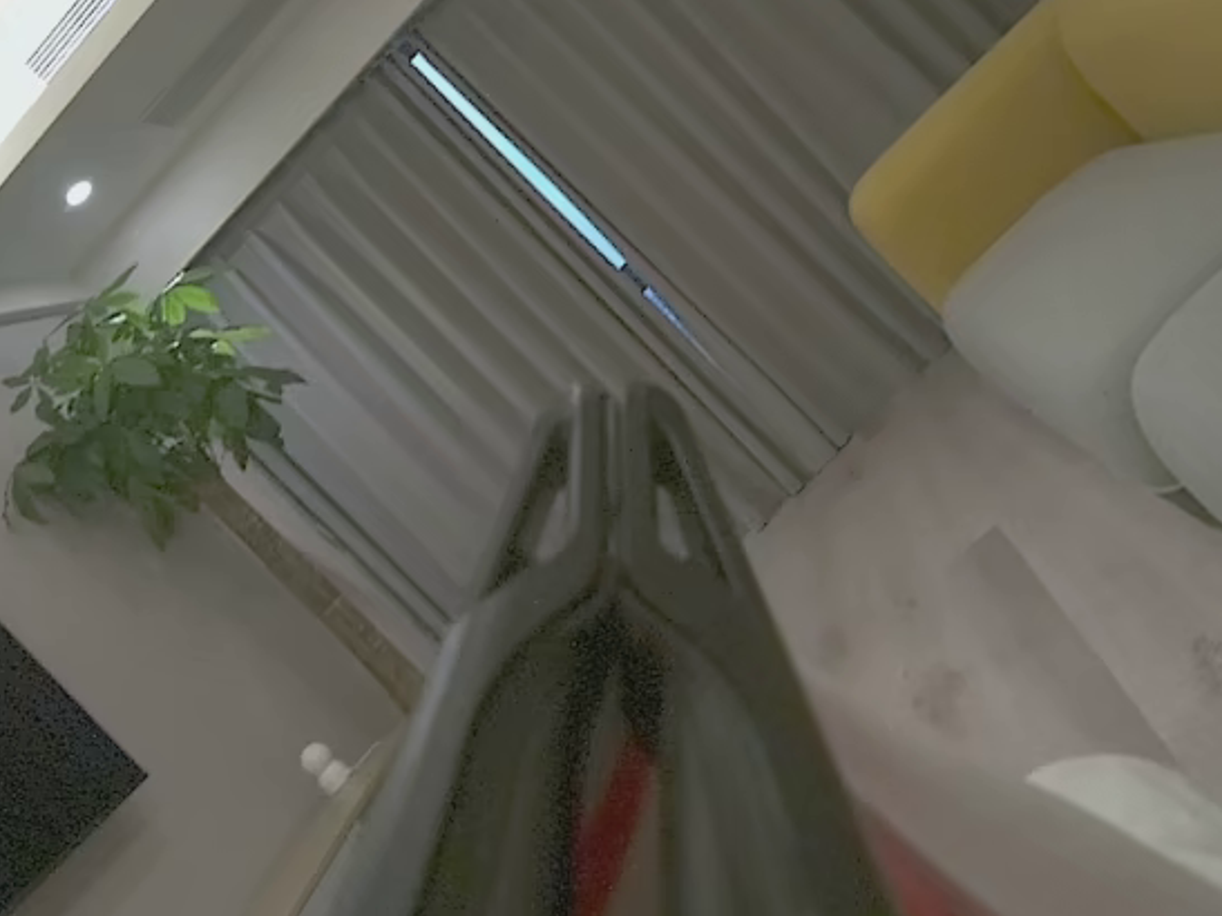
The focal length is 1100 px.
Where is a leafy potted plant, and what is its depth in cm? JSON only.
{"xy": [150, 403], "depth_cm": 293.1}
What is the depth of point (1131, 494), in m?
1.894
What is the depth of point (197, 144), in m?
3.668
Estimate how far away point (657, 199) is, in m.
3.584
